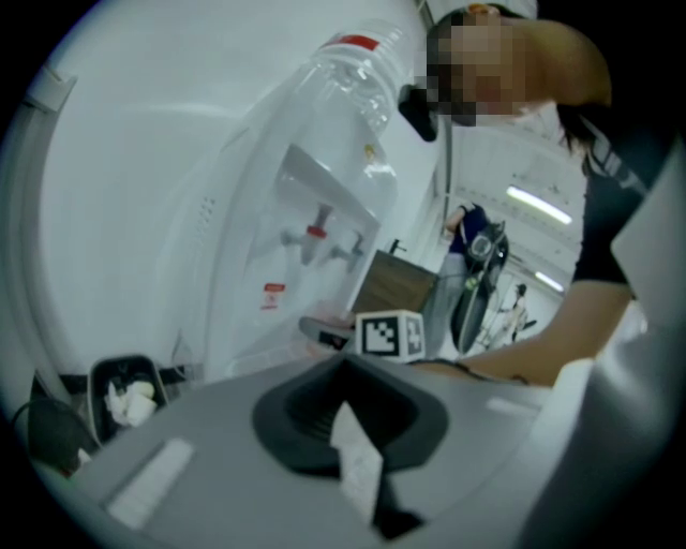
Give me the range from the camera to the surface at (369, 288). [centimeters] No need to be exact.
109cm

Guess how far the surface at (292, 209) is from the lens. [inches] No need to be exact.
7in

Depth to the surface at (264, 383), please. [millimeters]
61mm

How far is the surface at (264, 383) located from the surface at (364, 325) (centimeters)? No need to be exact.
16cm

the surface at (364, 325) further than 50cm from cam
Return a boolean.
False

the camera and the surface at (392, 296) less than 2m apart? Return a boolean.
True

